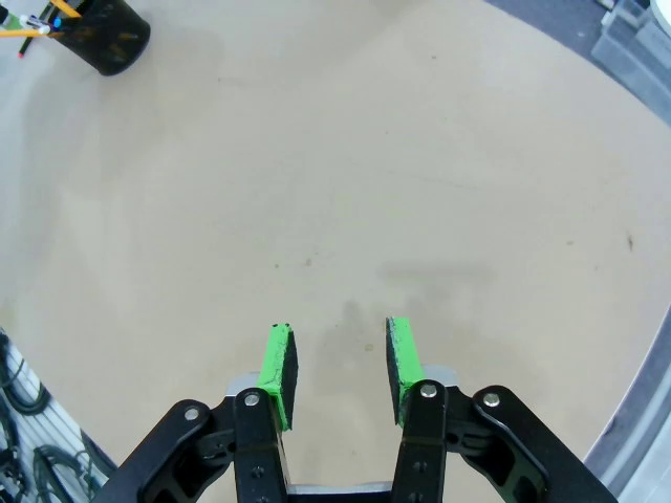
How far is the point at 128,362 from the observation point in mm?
314

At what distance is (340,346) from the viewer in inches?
11.38

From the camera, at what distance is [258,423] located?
0.298 feet

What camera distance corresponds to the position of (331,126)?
0.30 m

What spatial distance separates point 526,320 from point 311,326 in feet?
0.56

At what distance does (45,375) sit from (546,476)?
47.0 centimetres

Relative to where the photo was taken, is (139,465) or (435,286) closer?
(139,465)

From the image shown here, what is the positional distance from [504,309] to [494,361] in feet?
0.13

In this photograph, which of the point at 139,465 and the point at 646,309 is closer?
the point at 139,465

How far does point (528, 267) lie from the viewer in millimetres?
273

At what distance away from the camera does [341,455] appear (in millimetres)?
283

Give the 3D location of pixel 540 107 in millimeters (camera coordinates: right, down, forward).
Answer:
(177, -131, 278)

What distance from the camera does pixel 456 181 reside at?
285mm

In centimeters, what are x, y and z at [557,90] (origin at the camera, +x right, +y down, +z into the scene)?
(19.8, -15.1, 27.6)

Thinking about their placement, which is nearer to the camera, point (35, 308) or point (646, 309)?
point (646, 309)

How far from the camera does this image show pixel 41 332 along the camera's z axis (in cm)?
33.3

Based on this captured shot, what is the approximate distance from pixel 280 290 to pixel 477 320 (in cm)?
15.6
